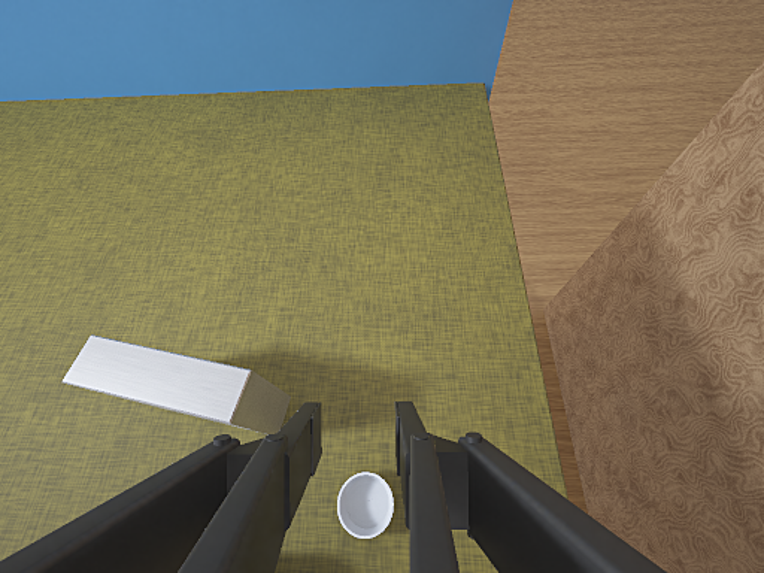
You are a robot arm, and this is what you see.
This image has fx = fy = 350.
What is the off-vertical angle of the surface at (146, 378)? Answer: roughly 90 deg
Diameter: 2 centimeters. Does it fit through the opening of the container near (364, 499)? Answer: yep
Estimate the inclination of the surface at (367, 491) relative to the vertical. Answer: roughly 90 deg
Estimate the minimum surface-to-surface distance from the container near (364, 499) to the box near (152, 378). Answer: roughly 6 centimeters
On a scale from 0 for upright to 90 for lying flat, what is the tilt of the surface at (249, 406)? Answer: roughly 0 deg
